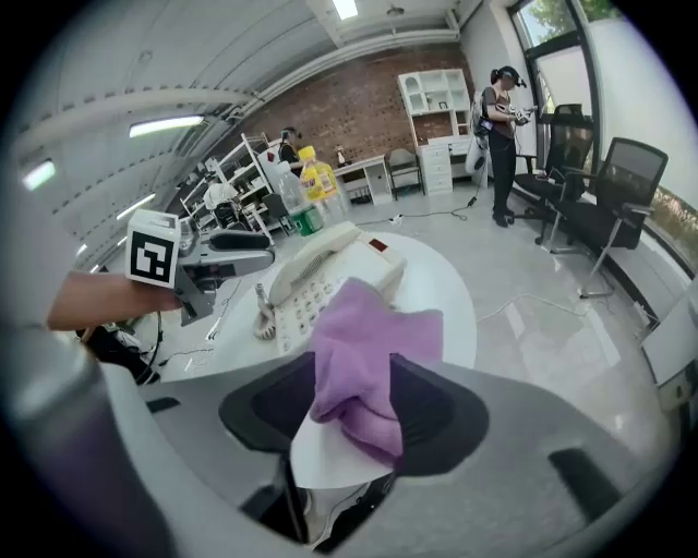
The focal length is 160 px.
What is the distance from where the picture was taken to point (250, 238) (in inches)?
9.74

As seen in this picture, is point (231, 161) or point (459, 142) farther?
point (231, 161)

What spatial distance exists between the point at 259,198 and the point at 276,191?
787 millimetres

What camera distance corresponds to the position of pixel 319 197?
0.314 metres

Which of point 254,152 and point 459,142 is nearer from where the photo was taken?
point 459,142

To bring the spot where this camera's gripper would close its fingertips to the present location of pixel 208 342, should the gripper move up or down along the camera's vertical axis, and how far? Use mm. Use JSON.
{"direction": "down", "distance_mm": 627}

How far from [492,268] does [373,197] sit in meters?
2.242

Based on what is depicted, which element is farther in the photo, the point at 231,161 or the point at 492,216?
the point at 231,161

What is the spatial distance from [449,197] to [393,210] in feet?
2.892

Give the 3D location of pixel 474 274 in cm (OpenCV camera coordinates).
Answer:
(88.8, -1.7, 100.8)

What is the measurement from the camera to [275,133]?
2507 millimetres

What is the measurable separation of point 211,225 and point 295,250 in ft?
11.764

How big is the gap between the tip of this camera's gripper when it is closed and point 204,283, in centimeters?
21.6

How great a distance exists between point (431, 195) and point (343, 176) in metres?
1.672

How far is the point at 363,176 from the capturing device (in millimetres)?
2811

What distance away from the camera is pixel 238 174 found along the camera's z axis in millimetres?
2564

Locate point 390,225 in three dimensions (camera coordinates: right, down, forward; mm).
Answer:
(501, -636, 1943)

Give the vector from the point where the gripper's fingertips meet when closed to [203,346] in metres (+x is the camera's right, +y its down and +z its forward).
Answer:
(-1.556, 0.688, 1.217)

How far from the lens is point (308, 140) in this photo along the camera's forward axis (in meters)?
2.569

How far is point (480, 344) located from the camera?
675 millimetres

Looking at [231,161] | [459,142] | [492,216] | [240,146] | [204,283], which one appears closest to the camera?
[204,283]

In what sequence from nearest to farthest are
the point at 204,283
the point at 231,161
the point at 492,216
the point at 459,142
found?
the point at 204,283, the point at 492,216, the point at 459,142, the point at 231,161

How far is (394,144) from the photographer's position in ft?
7.872

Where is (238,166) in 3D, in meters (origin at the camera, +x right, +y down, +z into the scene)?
(-2.600, -2.567, 2.948)

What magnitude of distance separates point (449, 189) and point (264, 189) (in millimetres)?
3542

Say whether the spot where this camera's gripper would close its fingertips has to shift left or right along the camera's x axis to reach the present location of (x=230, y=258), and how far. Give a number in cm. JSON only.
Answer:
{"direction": "left", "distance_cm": 14.9}

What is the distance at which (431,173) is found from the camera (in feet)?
6.882
